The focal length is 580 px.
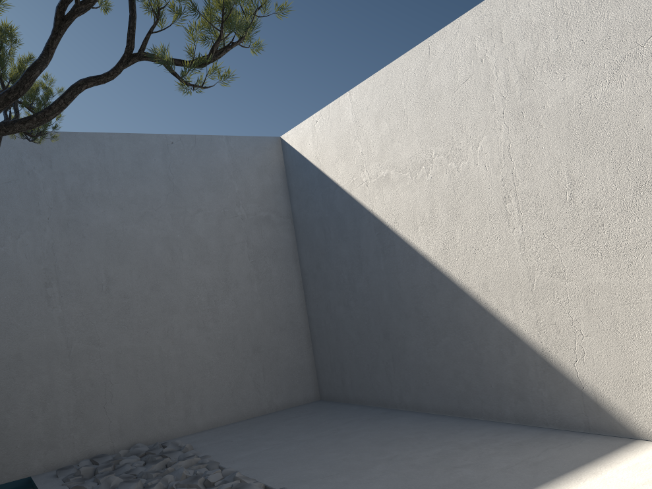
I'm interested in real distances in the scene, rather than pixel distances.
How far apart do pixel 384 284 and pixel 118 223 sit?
7.78 feet

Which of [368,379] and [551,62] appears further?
[368,379]

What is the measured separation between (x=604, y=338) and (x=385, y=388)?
2.12 metres

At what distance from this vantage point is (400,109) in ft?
15.0

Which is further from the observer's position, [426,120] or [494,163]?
[426,120]

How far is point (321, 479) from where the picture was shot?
327cm

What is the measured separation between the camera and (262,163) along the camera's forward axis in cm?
598

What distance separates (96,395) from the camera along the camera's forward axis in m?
4.77

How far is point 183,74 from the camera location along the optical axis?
1.40 metres

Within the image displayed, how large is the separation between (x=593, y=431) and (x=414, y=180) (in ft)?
7.04

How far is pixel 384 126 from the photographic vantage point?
475 cm

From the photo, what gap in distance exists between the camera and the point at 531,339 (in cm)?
370

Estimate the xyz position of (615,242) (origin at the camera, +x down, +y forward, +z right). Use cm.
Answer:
(-1, 321, 158)

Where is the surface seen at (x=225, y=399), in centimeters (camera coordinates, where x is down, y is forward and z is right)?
(144, 536, -94)

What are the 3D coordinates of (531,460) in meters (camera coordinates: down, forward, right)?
(1.16, 3.05, 1.10)

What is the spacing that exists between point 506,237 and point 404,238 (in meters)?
1.00

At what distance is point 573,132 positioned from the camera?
3385 millimetres

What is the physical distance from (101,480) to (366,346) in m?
2.41

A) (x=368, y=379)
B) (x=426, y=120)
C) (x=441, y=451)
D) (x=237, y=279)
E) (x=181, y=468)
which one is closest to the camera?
(x=441, y=451)

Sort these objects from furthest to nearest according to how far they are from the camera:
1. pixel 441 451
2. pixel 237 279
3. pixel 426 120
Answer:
pixel 237 279
pixel 426 120
pixel 441 451

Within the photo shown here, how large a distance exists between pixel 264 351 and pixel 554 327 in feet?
9.67

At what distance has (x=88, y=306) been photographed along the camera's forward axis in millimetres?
4857
